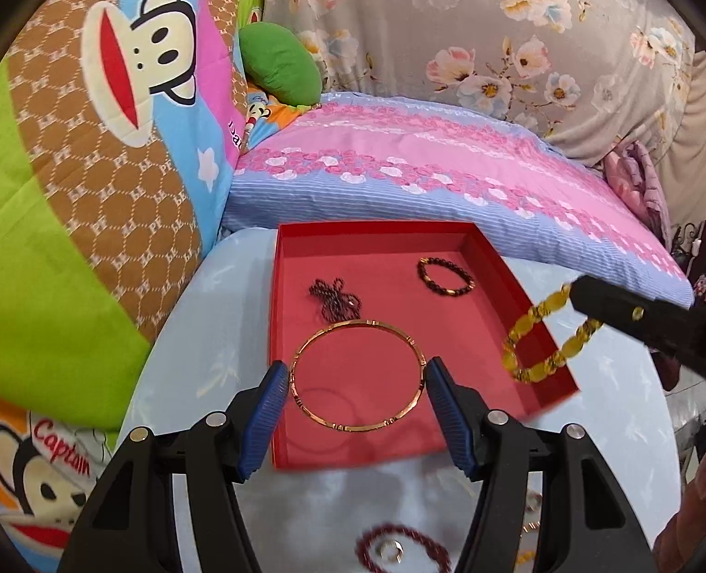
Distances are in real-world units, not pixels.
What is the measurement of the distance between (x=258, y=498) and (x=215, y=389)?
0.323ft

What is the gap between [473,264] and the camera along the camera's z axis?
0.33 meters

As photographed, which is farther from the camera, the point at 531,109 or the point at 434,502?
the point at 531,109

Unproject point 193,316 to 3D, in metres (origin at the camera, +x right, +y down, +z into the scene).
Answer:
(-0.164, 0.031, 0.257)

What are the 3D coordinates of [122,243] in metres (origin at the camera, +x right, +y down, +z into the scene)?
(-0.208, -0.039, 0.190)

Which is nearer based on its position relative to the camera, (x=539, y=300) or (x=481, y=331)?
(x=481, y=331)

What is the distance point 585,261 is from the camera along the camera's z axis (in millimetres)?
377

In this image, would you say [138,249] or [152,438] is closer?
[152,438]

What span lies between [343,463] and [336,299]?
0.510ft

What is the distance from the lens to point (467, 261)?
0.34m

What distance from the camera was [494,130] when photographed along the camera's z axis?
31.34 inches

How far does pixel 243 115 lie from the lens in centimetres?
42.3

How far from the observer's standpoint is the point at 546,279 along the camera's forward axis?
33.7 centimetres

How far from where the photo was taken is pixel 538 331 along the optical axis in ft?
0.74

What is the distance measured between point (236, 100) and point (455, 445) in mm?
575

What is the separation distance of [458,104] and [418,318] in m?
1.02

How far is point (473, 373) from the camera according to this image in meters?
0.23

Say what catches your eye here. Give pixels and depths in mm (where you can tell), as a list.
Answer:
- dark beaded bracelet (445,277)
- cartoon-monkey quilt (102,198)
- dark red bead bracelet (403,558)
- yellow beaded bracelet (545,342)
- red box (483,248): 312 mm
- tangled dark chain (334,301)
